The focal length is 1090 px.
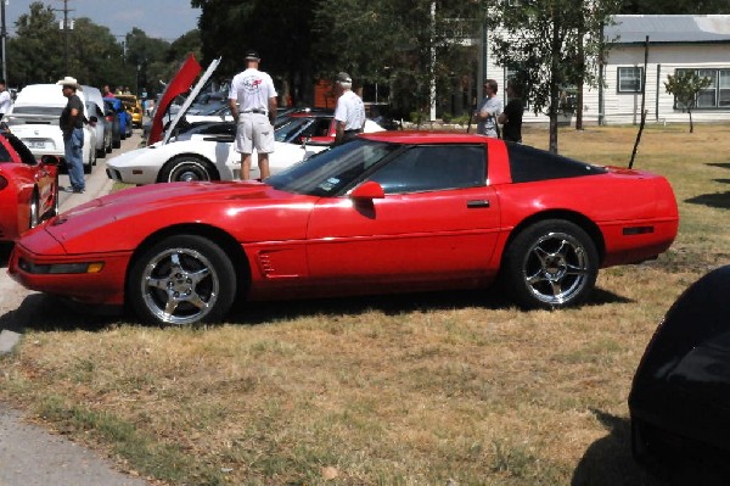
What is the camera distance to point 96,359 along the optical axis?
6.11 m

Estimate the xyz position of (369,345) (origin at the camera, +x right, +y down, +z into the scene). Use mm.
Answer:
(26, 623, 6656)

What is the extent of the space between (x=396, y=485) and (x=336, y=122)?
937 centimetres

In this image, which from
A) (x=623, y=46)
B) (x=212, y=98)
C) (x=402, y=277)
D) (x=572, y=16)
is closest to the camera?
(x=402, y=277)

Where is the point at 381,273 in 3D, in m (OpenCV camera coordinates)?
(0.11, 0.20, 7.20)

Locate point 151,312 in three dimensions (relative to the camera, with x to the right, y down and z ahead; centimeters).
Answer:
(-135, 44, 688)

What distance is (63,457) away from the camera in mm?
4754

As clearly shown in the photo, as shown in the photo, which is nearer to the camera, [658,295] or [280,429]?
[280,429]

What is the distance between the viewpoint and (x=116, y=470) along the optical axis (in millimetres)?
4586

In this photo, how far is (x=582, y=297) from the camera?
765cm

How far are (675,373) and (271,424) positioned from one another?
2.03 m

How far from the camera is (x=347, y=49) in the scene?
2847 cm

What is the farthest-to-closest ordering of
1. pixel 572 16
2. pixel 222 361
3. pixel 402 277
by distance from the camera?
pixel 572 16
pixel 402 277
pixel 222 361

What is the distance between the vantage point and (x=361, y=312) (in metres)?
7.56

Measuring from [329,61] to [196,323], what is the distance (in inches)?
1229

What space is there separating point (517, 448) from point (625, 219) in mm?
3394

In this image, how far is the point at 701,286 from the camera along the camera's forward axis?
4086 mm

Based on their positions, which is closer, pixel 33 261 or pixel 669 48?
pixel 33 261

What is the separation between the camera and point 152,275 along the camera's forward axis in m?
6.88

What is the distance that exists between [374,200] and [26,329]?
7.81ft

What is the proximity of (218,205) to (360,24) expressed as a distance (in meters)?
19.3

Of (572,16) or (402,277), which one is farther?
(572,16)

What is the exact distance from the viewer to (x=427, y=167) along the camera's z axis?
7.54 m
